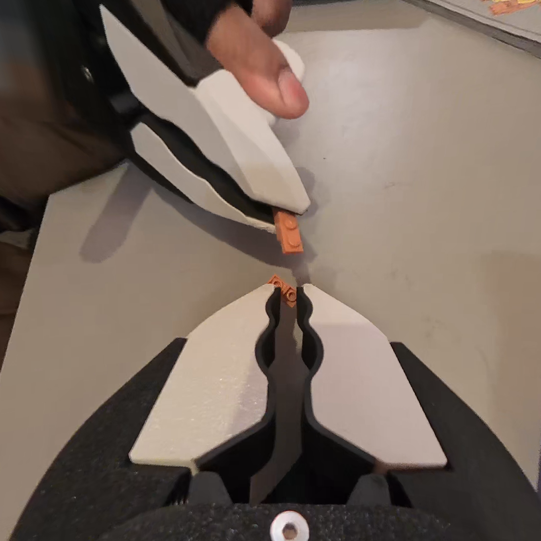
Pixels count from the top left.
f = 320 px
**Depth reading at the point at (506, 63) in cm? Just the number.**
22.7

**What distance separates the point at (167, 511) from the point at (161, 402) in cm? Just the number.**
2.7

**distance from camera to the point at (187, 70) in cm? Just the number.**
11.4

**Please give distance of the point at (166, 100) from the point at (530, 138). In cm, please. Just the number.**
20.2

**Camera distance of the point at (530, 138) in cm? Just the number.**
19.2

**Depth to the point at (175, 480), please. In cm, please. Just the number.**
5.6

